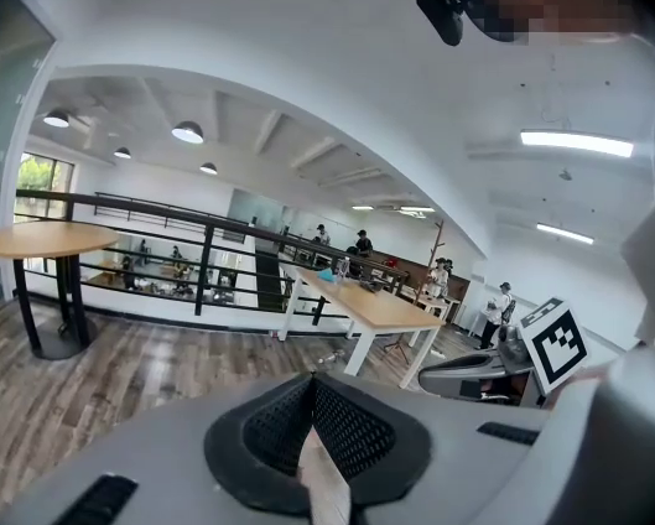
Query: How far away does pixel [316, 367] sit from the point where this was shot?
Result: About 1.49 m from the camera.
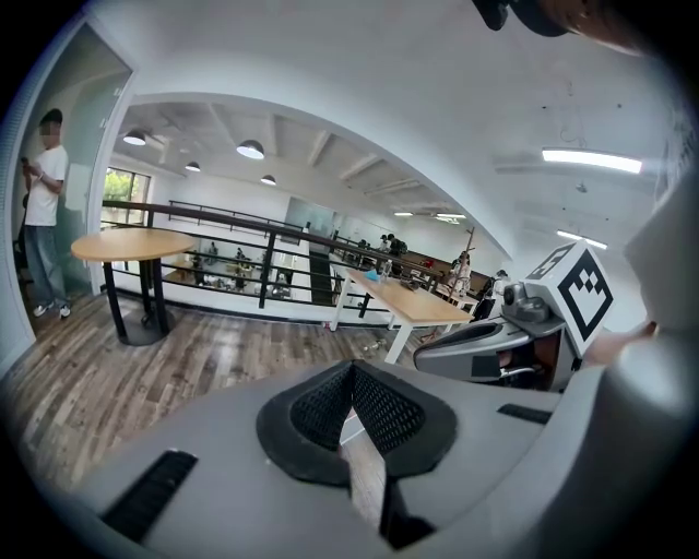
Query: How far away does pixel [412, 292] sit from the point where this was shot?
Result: About 1.61 m from the camera.
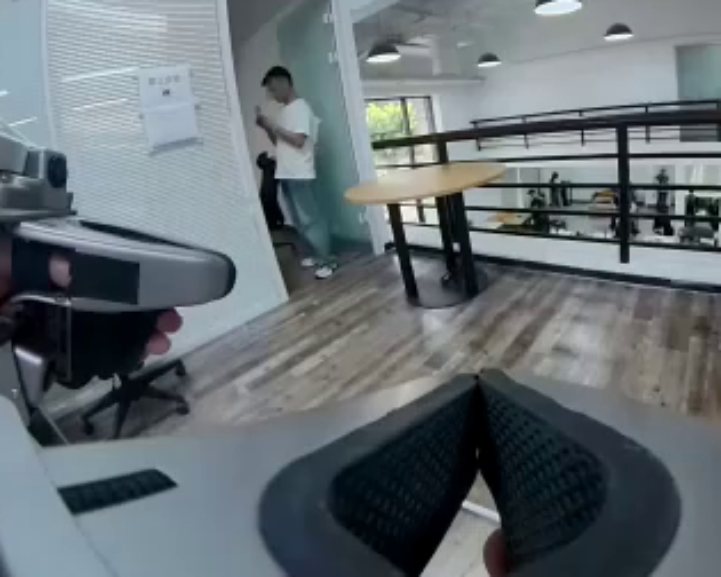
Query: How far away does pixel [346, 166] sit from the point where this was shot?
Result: About 2.96 m from the camera.
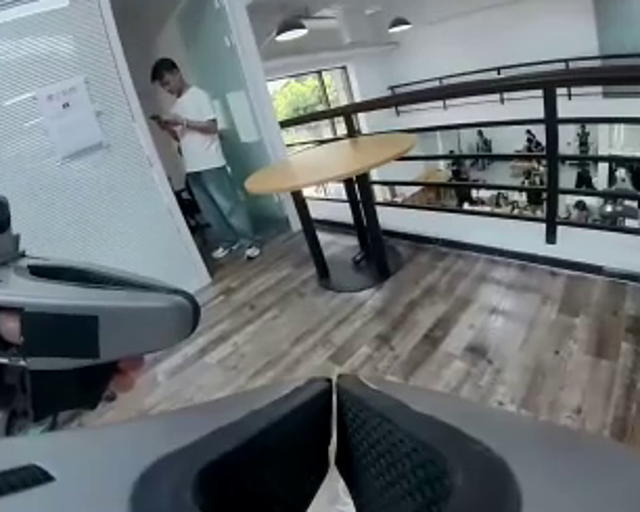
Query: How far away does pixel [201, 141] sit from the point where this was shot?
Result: About 2.23 m from the camera.
